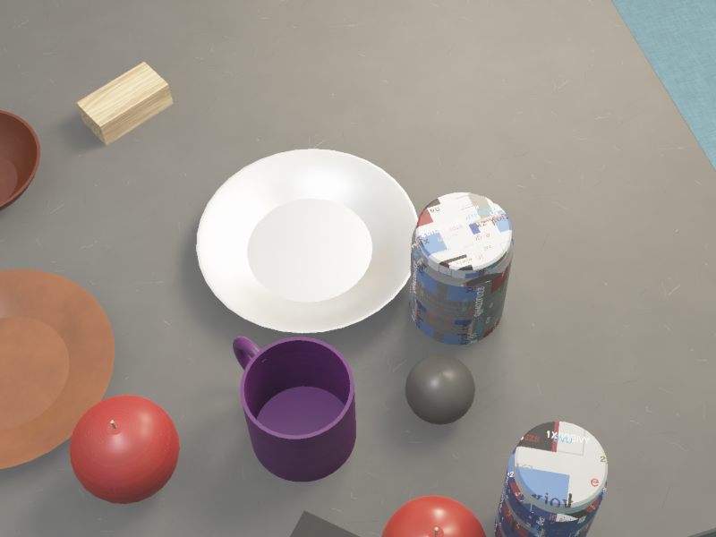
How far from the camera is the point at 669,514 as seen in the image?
2.837 feet

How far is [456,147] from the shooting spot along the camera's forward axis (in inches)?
42.15

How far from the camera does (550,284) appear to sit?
0.983 meters

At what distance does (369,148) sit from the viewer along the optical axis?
1.072 meters

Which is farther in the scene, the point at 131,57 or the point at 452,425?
the point at 131,57

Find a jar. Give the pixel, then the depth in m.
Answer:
[460, 268], 0.853 m

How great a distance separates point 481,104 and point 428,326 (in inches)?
10.85

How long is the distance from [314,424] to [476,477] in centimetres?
13.8

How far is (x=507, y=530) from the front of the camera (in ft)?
2.640

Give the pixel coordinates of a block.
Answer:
(124, 103)

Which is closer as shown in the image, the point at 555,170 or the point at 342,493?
the point at 342,493

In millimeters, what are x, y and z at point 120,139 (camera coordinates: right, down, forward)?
(-233, -127, 1085)

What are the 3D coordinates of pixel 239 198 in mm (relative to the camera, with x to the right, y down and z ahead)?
(-110, -65, 1022)

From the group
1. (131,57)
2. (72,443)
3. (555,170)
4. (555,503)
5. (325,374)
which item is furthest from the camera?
(131,57)

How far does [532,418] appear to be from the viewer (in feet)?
2.992

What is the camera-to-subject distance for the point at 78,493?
884 millimetres

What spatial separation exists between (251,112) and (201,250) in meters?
0.185

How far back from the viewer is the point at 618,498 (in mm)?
872

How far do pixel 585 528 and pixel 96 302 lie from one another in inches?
17.94
